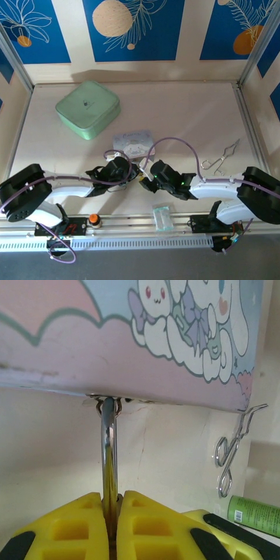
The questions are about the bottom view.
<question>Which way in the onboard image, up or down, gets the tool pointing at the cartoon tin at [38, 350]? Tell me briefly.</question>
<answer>Shift up.</answer>
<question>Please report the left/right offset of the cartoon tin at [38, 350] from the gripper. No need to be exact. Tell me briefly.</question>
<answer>18 mm to the left, roughly.</answer>
